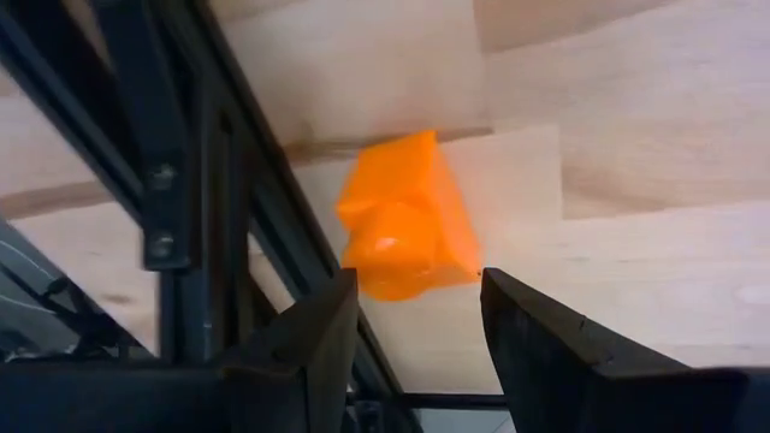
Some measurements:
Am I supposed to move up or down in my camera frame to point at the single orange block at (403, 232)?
Up
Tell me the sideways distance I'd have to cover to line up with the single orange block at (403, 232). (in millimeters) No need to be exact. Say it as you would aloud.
Left: five millimetres
